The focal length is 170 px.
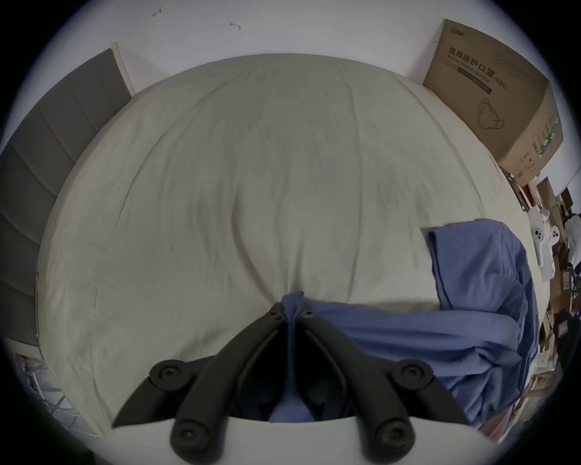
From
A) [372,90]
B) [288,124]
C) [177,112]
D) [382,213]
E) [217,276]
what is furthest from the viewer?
[372,90]

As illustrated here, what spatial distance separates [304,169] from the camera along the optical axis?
0.151 meters

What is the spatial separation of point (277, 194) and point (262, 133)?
9.0cm

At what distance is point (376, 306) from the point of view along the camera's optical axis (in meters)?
0.106

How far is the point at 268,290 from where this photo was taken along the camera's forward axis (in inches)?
4.29

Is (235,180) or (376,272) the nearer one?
(376,272)

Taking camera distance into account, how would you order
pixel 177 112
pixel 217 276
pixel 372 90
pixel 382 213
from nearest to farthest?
1. pixel 217 276
2. pixel 382 213
3. pixel 177 112
4. pixel 372 90

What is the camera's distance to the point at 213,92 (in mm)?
240

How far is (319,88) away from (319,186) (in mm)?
246

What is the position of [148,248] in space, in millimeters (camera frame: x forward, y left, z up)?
(116, 124, -13)

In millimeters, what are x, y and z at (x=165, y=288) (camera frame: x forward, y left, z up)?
(105, 96, -42)

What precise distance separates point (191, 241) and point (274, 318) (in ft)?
0.285

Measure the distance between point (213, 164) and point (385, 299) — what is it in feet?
0.631

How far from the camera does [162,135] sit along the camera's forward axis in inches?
7.23

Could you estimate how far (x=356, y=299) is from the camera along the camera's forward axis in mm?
108

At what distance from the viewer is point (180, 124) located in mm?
192

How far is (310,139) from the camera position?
17.0 centimetres

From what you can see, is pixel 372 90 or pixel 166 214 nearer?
pixel 166 214

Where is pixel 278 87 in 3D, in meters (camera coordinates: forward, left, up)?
(0.238, 0.023, 0.263)

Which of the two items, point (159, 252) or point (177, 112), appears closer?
point (159, 252)

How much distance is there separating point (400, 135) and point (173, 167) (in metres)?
0.298

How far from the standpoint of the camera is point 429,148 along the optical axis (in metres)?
0.187

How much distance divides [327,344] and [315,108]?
0.871ft
